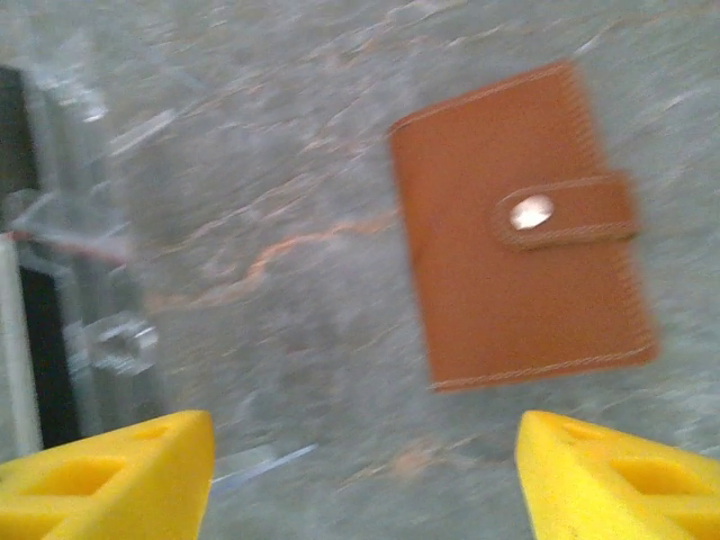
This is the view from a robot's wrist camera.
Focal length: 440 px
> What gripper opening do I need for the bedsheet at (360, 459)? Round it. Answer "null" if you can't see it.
null
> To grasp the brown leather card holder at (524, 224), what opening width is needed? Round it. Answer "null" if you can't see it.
8 centimeters
